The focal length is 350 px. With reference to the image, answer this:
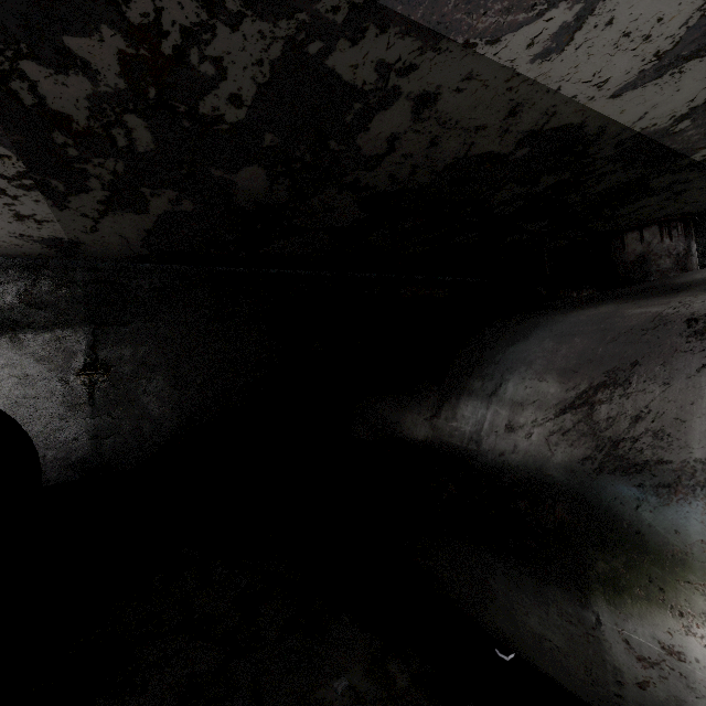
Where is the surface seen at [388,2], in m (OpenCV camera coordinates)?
(0.36, -3.56, 3.59)

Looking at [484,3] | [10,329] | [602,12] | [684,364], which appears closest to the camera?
[684,364]

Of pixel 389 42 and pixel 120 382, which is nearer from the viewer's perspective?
pixel 389 42

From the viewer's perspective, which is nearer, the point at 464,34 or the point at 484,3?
the point at 484,3

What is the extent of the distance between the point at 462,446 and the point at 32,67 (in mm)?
5979

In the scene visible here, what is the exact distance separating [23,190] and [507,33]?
7.80 m

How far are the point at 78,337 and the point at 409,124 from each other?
9.60 meters

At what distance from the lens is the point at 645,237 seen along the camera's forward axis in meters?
2.89

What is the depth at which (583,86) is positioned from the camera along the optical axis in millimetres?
5043

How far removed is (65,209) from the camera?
6855 mm

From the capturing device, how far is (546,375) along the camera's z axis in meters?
2.55

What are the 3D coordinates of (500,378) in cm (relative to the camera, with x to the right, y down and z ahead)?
(120, 21, 289)

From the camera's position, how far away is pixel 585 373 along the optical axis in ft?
7.64

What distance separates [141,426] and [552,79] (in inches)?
457

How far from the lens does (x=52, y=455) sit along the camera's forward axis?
8930 millimetres

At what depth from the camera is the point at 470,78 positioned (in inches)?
184

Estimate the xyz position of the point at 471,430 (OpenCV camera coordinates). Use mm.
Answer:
(966, 633, 2875)

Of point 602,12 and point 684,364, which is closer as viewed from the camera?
point 684,364

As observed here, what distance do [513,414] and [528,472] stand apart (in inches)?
16.8

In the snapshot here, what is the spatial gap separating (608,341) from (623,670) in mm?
1872

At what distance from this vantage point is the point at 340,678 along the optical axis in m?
3.71

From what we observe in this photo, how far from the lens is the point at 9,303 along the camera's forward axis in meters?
8.78

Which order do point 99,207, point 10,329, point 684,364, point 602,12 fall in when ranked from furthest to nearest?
point 10,329
point 99,207
point 602,12
point 684,364
